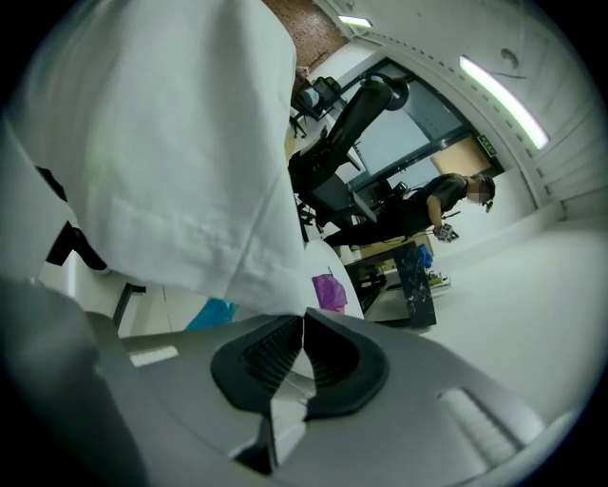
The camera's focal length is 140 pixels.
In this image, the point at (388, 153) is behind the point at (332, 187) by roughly 125.4cm.
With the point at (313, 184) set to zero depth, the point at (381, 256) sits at 13.7cm.
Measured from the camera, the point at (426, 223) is 86.9cm away.
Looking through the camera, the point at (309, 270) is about 59.2cm away.
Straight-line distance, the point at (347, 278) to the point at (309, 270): 29.5cm.
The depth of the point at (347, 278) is 76.9cm.
